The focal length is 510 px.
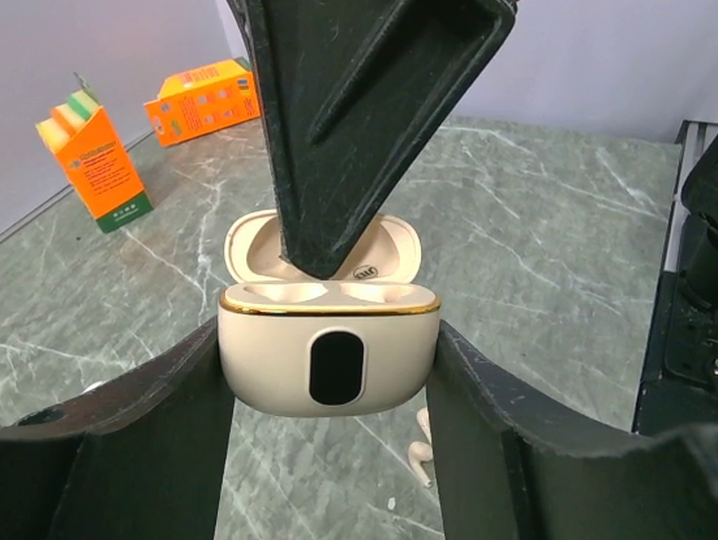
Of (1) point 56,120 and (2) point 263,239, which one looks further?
(1) point 56,120

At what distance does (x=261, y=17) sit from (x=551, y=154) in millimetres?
566

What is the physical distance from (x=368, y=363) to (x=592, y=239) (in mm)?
454

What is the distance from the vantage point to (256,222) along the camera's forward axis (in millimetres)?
136

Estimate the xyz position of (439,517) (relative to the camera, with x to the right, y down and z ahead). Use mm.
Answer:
(54, 164, 339)

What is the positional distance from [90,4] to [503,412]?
0.790m

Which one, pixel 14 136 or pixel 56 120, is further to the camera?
pixel 14 136

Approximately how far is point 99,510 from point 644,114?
0.733 meters

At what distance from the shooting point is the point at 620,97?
63.9 centimetres

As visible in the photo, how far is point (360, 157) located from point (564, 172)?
52.2 centimetres

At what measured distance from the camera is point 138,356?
0.471 meters

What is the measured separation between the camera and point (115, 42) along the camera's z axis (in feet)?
2.331

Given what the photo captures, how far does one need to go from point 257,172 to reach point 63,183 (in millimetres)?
288

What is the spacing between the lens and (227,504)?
14.29 inches

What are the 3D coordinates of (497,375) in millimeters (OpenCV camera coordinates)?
(27, 21, 101)

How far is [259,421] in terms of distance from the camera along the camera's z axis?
1.335 feet

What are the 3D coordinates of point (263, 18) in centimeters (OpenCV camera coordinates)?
(-2.2, -5.8, 11.7)

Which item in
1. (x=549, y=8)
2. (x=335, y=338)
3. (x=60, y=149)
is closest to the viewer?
(x=335, y=338)

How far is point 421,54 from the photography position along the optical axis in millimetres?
126

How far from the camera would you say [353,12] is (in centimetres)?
12.2

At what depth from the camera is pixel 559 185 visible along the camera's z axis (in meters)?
0.570

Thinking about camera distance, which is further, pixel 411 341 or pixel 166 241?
pixel 166 241

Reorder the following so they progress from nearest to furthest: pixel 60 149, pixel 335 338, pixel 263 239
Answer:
pixel 335 338, pixel 263 239, pixel 60 149
